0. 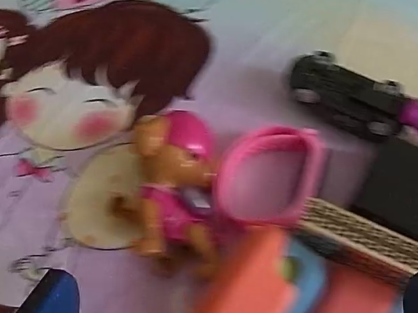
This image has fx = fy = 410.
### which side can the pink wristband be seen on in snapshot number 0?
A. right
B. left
A

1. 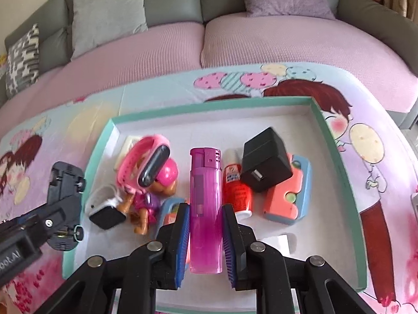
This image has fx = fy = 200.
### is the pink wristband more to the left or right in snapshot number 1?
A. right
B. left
B

